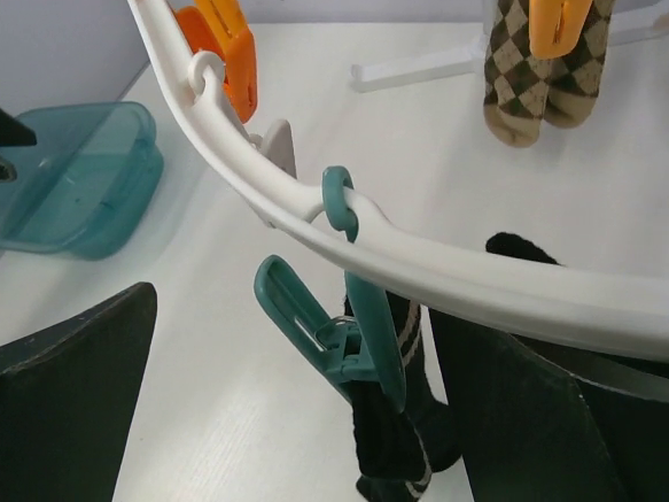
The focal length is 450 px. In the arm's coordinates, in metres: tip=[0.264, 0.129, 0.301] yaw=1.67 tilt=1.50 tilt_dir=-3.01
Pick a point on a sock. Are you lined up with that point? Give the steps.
Sock: at (575, 77)
Going straight down, the gripper lands at: (412, 444)
Gap right in the picture ≈ 0.190 m
Gap up in the picture ≈ 0.258 m
Picture right, in the arm's axes = (cos(yaw), sin(yaw)) = (cos(1.67), sin(1.67)) = (-0.099, 0.995)
Picture up, in the arm's axes = (-sin(yaw), cos(yaw)) = (-0.995, -0.099)
Move = gap right × picture right + gap up × picture up = 0.190 × (-0.099, 0.995) + 0.258 × (-0.995, -0.099) = (-0.276, 0.164) m
Target = tip + move = (0.264, 0.129) + (-0.276, 0.164) = (-0.012, 0.293) m
Distance to move = √((-0.276)² + 0.164²) = 0.321 m
Lined up (within 0.02 m)? 0.321 ≥ 0.02, so no
